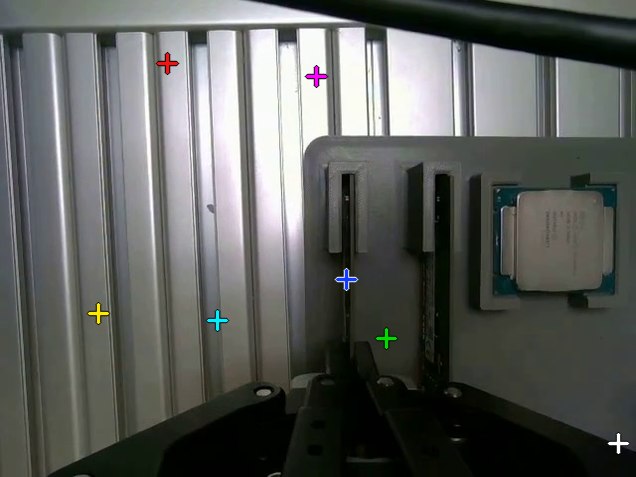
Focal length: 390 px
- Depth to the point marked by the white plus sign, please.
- 7.1 inches
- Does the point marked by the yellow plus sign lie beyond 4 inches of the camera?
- yep
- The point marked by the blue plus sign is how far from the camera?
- 6.6 inches
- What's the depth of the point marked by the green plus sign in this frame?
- 6.8 inches
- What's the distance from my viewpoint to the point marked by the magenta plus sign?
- 7.0 inches
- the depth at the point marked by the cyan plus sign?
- 7.2 inches
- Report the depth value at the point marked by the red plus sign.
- 6.9 inches
